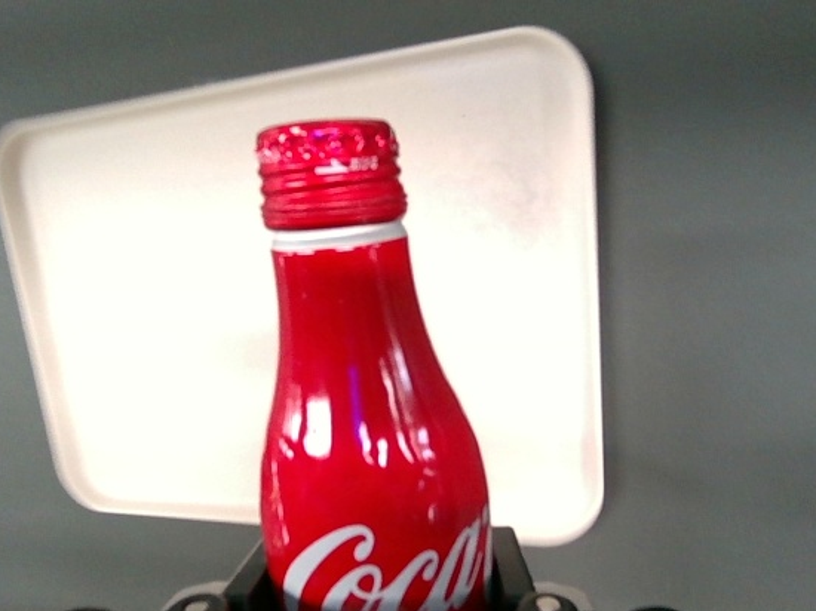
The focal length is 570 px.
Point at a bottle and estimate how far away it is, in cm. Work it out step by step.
Pixel: (376, 503)
Edges: (269, 422), (462, 411)
Size in the image = sqrt((462 - 269)^2 + (422 - 411)^2) = 193 px
Physical size: about 3.9 cm
Depth = focal length * physical size / size in the image = 570 * 3.9 / 193 = 11.5 cm
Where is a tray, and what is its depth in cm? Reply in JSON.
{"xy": [128, 200], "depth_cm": 36.0}
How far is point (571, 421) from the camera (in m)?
0.314
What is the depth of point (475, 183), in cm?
30.4
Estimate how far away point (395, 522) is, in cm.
10.6
